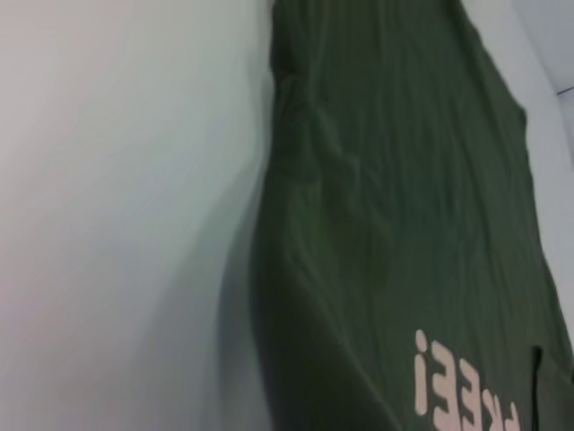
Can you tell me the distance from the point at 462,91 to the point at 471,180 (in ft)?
0.366

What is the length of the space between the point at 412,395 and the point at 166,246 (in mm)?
182

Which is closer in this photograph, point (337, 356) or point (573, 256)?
point (337, 356)

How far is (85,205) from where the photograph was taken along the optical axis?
0.565 feet

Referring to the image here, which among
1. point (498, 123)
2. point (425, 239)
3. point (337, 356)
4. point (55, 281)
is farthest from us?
point (498, 123)

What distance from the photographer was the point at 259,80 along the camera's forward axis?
272 millimetres

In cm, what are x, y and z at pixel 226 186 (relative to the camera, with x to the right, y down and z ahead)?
(-2.3, -1.4, 22.9)

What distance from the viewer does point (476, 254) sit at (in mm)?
460

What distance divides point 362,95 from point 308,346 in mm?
196

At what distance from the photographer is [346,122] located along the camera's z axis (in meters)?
0.330

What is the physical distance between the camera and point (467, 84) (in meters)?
0.584

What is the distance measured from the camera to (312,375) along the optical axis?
224 millimetres

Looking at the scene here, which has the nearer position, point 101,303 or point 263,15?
point 101,303

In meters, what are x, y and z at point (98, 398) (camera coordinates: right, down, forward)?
(-0.052, 0.051, 0.158)

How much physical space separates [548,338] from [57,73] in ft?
1.776

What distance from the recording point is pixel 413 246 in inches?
14.14

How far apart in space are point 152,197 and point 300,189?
8.6 centimetres

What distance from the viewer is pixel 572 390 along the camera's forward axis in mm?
544

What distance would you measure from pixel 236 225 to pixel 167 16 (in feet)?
0.300

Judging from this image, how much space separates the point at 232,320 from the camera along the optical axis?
0.691 ft

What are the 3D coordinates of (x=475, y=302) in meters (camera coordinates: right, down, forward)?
(0.151, 0.064, 0.427)

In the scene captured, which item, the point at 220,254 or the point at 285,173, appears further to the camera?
the point at 285,173

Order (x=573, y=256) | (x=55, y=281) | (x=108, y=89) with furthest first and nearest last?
(x=573, y=256) > (x=108, y=89) > (x=55, y=281)
